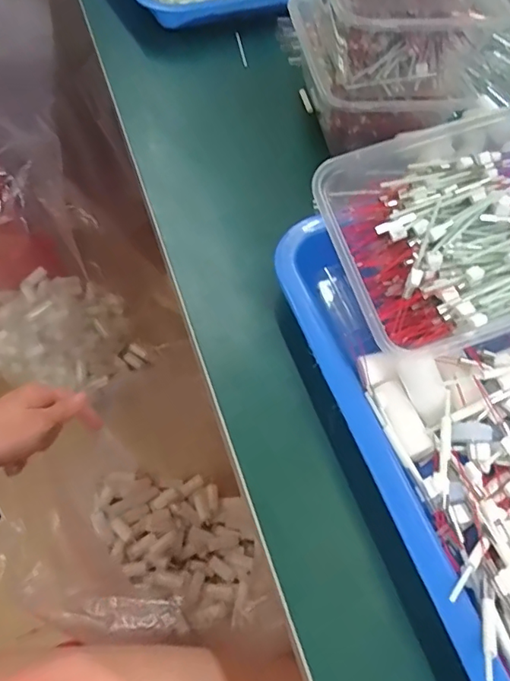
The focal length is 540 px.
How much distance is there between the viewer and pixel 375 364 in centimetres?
29.5

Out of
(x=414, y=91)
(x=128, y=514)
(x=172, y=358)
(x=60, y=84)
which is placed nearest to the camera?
(x=414, y=91)

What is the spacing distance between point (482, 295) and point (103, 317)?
39.22 inches

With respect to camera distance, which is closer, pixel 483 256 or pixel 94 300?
pixel 483 256

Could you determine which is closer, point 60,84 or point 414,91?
point 414,91

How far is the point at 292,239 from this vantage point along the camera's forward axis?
33.2cm

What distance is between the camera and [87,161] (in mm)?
962

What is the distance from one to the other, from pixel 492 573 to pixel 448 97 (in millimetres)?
322

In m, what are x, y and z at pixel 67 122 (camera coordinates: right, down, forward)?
(-0.308, -0.360, 0.876)

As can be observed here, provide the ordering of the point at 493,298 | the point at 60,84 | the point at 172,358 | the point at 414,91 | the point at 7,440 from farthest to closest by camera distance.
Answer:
the point at 172,358 > the point at 60,84 > the point at 7,440 > the point at 414,91 > the point at 493,298

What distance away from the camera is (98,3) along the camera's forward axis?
57.2cm

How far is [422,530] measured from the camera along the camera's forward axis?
9.84 inches

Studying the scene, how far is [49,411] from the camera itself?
48.4 cm

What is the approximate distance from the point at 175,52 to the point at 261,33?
89 millimetres

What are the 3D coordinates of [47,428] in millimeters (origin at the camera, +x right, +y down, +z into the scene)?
(-172, 71, 471)

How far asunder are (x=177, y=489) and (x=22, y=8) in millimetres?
798

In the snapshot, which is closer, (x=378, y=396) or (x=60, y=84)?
(x=378, y=396)

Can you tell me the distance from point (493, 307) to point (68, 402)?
381mm

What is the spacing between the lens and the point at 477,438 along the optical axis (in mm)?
268

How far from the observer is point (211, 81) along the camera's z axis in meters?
0.483

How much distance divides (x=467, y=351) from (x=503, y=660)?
141 millimetres

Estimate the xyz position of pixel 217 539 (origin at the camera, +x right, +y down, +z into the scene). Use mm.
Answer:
(-59, 329, 940)

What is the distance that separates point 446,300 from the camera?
0.897 ft
